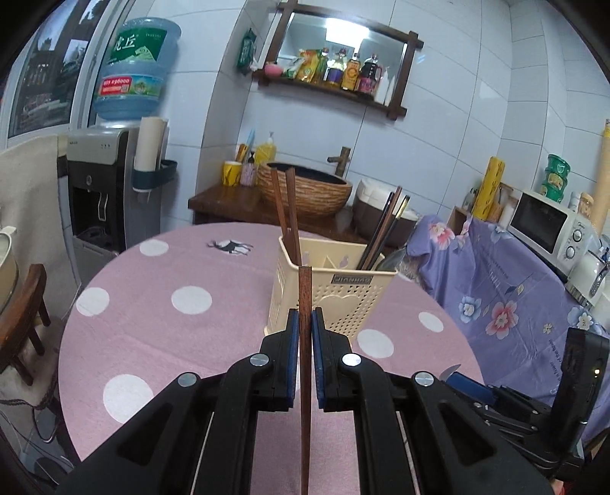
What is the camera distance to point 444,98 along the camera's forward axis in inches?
35.25

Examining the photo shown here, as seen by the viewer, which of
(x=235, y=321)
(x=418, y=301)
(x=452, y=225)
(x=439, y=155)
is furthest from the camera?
(x=452, y=225)

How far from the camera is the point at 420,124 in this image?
98.8cm

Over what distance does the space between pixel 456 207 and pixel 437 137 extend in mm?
430

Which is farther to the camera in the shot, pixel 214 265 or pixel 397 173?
pixel 397 173

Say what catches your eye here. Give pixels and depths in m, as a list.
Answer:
- single brown chopstick (305,361): 0.115 m

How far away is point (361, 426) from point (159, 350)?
0.992 feet

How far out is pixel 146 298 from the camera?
319 mm

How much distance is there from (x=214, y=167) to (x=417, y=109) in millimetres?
1059

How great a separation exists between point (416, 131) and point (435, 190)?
356 millimetres

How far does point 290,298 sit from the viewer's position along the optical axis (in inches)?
9.89

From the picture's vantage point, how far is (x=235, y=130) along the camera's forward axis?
99.1cm

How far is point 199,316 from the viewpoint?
12.89 inches

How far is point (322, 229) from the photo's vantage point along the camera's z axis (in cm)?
78.8

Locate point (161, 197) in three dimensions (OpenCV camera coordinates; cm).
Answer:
(-59.8, -23.9, 81.7)

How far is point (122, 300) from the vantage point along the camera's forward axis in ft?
0.96

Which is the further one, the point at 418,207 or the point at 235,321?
the point at 418,207

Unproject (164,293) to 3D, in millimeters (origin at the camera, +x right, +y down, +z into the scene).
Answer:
(-241, 64, 343)
